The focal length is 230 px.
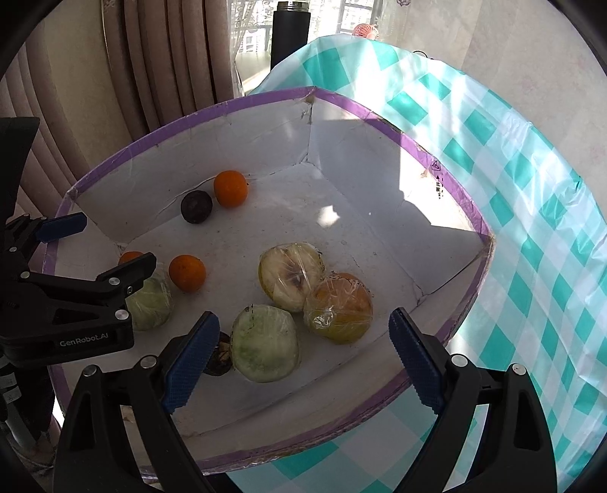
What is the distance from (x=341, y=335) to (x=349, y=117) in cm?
21.3

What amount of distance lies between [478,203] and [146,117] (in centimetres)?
89.6

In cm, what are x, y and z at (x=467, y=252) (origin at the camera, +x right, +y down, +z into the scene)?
(13.1, 0.1, 15.6)

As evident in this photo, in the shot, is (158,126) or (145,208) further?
(158,126)

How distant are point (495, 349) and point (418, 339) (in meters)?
0.234

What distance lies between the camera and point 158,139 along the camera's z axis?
0.179 meters

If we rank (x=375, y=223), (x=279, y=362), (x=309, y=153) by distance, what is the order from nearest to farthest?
1. (x=279, y=362)
2. (x=375, y=223)
3. (x=309, y=153)

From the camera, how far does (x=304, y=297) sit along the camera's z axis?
0.654ft

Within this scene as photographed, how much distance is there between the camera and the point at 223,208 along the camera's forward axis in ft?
0.891

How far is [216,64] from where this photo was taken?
49.3 cm

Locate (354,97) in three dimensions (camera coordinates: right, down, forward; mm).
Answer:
(66, -211, 266)

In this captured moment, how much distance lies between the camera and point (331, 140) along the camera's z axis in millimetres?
256

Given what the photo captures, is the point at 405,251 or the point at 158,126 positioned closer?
the point at 405,251

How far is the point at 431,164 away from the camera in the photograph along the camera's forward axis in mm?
168

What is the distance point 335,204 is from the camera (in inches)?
11.03

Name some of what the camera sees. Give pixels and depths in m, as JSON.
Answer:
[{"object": "box", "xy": [448, 178], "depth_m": 0.159}]

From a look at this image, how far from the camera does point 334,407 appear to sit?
0.109m

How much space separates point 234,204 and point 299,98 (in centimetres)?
14.4
